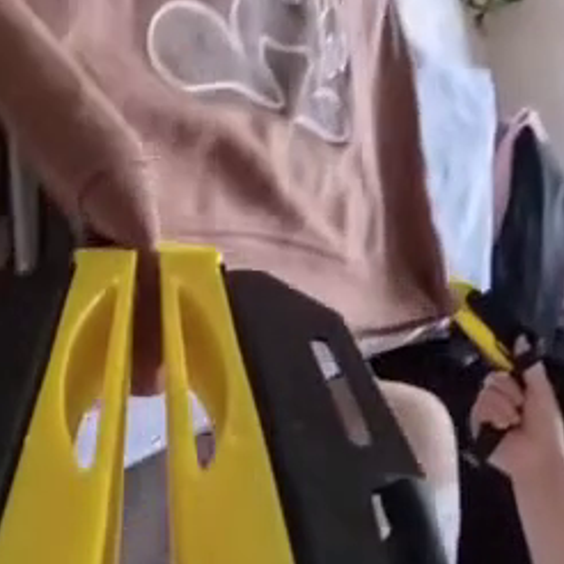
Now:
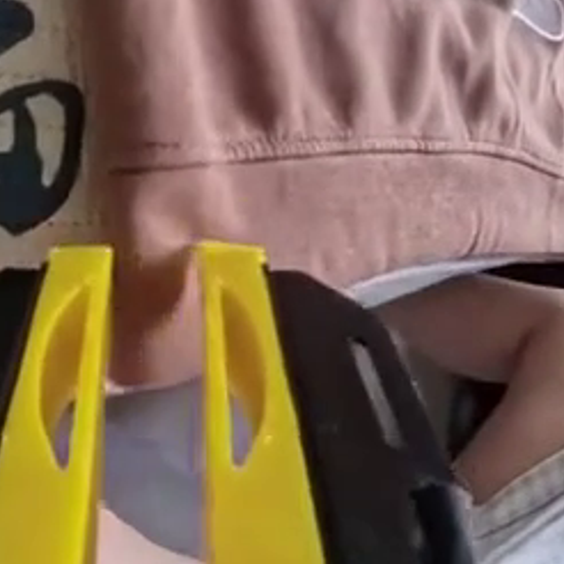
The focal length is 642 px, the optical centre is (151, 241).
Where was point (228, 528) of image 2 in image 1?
moved
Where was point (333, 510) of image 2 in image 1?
on the gripper
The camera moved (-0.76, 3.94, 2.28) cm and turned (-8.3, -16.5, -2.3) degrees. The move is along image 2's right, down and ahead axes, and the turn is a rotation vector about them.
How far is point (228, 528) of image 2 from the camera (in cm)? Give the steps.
In image 1: it moved, so can't triangulate
Depth by eye ~ 7.0 cm
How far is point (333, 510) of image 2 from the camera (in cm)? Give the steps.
In image 1: it moves with the camera, so can't triangulate
Depth by eye ~ 7.2 cm
